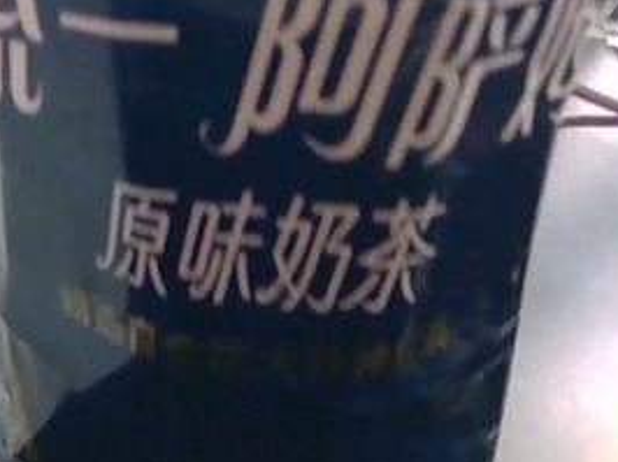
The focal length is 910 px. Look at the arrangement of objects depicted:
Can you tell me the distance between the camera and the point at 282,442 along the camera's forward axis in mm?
69

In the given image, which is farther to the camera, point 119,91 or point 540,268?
point 540,268

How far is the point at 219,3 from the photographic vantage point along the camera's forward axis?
5.6 centimetres

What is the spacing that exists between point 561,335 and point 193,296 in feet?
1.729

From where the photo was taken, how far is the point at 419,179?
6.3 cm

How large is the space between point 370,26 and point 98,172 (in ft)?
0.066

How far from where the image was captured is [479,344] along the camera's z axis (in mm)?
72

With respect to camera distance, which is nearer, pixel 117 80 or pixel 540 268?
pixel 117 80

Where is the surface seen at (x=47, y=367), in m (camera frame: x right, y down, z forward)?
(-0.021, 0.011, 0.070)

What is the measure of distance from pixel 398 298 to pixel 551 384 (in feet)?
1.631

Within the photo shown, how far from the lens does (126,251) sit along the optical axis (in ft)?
0.208

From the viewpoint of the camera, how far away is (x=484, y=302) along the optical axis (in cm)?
7.1

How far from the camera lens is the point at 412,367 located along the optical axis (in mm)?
69

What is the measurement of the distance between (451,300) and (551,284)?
537mm

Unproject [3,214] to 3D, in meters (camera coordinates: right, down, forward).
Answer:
(-0.023, -0.001, 0.066)

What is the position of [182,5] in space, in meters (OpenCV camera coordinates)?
(-0.008, -0.014, 0.057)

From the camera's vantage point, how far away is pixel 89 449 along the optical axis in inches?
2.83

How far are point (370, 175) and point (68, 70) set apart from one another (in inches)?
0.82

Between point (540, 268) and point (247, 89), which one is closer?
point (247, 89)

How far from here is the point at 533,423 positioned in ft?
1.693
